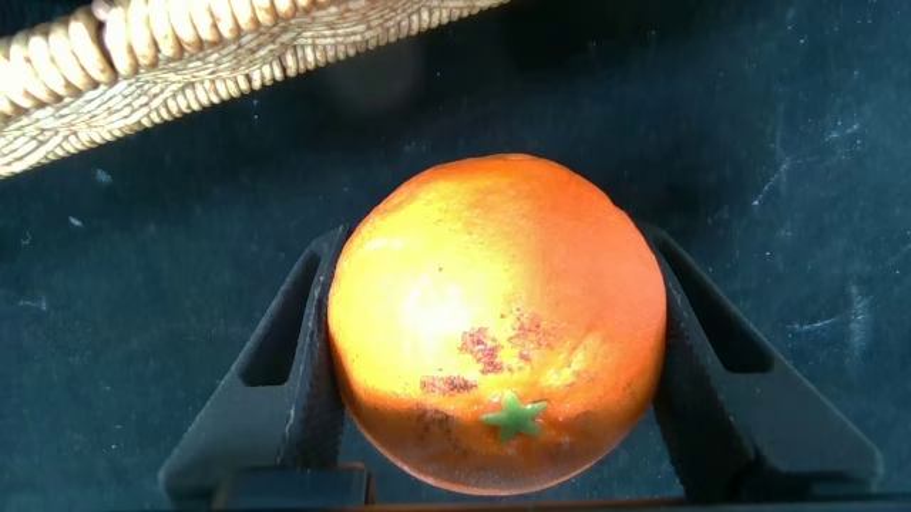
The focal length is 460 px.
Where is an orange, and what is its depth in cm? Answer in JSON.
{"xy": [498, 300], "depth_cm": 7.5}
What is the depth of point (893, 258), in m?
0.141
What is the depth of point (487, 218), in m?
0.080
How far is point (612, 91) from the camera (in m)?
0.123
